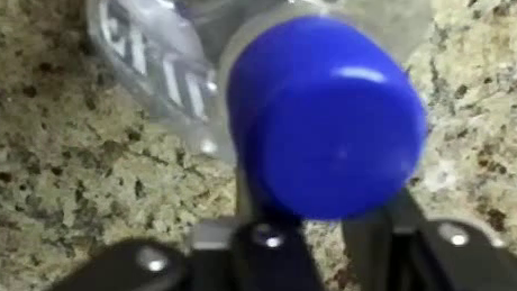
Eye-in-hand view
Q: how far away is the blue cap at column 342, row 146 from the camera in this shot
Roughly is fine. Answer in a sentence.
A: In camera coordinates, the blue cap at column 342, row 146 has a depth of 12 centimeters.
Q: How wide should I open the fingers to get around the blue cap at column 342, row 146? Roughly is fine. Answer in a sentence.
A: Side to side, the width of the blue cap at column 342, row 146 is about 3 centimeters.
